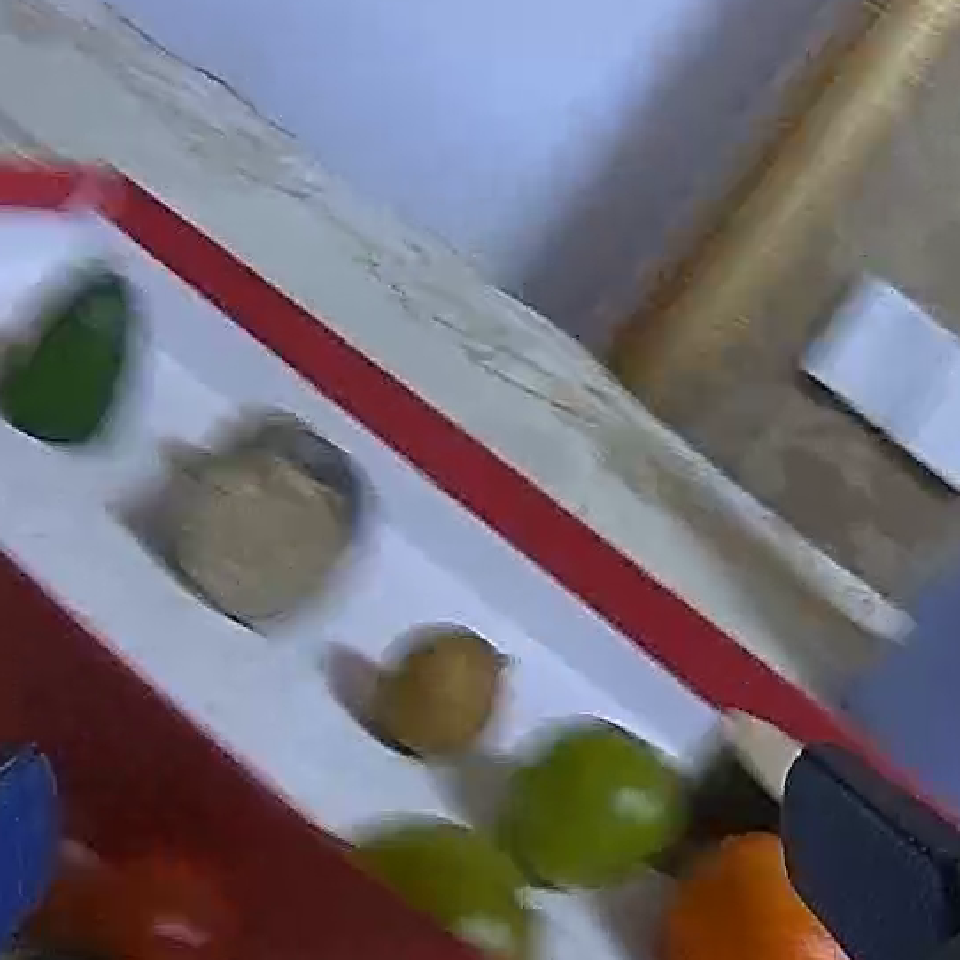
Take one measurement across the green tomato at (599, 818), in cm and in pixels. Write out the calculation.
Actual size: about 3.2 cm
Edges: (539, 747), (641, 867)
Size in pixels = sqrt((641 - 539)^2 + (867 - 747)^2) = 157 px
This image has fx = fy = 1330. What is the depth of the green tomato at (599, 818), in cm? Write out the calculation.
Distance from the camera = focal length * actual size / size in pixels = 1330 * 3.2 / 157 = 27.1 cm
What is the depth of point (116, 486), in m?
0.290
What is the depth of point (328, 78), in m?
1.030
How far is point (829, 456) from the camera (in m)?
0.978
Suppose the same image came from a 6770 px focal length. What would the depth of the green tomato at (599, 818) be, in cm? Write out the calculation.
Distance from the camera = focal length * actual size / size in pixels = 6770 * 3.2 / 157 = 138.0 cm
